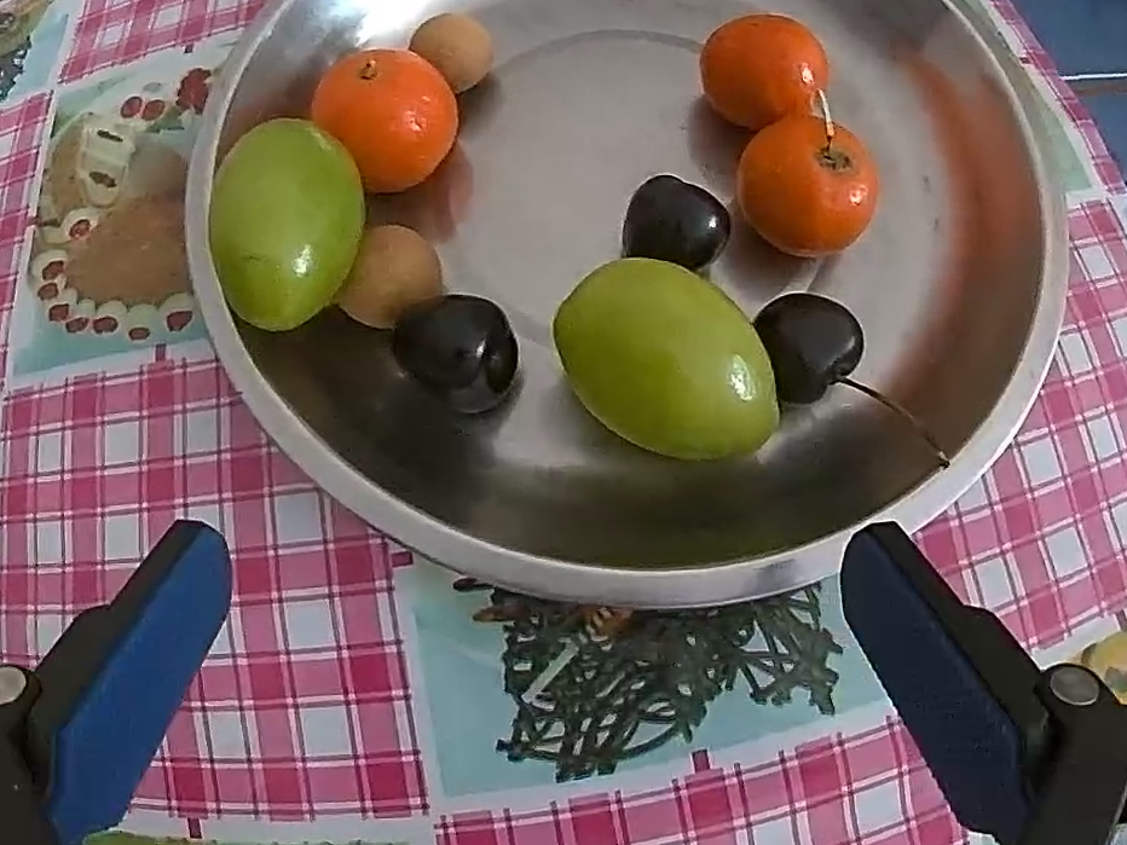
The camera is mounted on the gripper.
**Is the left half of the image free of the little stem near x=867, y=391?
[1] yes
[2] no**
1

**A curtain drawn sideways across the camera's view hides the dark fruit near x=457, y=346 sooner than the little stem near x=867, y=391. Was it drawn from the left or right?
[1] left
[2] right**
1

